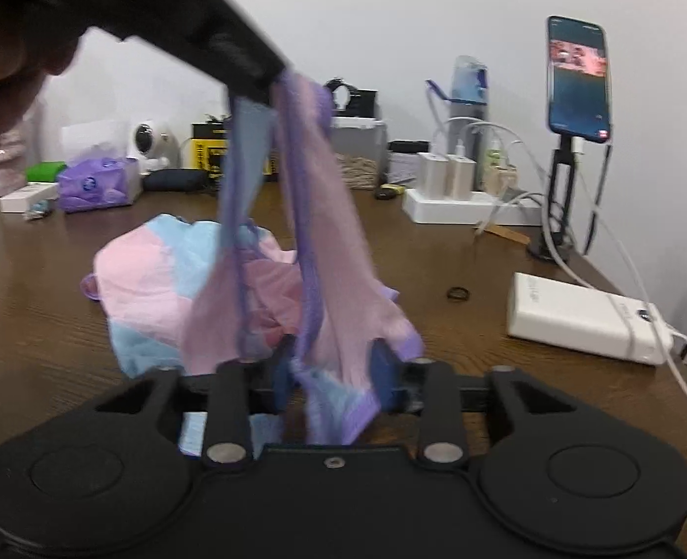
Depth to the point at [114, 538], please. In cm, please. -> About 3.3 cm
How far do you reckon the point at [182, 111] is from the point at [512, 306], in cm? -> About 72.9 cm
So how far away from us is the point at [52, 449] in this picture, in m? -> About 0.045 m
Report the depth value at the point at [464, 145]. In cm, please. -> About 63.5 cm
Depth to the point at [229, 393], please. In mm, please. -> About 77 mm
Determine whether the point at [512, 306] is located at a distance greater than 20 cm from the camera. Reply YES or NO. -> YES
